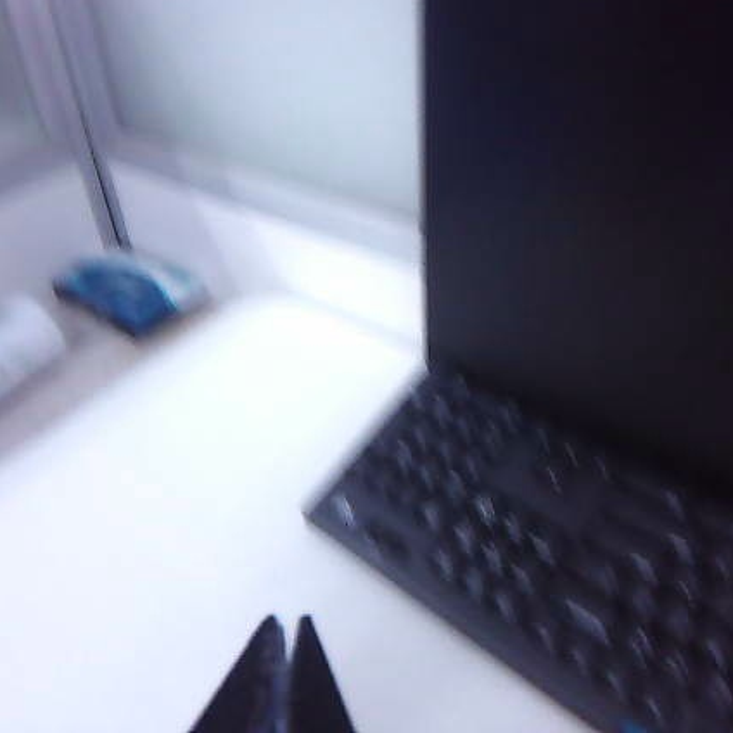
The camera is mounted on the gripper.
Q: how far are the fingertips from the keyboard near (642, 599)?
approximately 35.0 centimetres
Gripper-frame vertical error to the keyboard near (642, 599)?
24.6 centimetres down
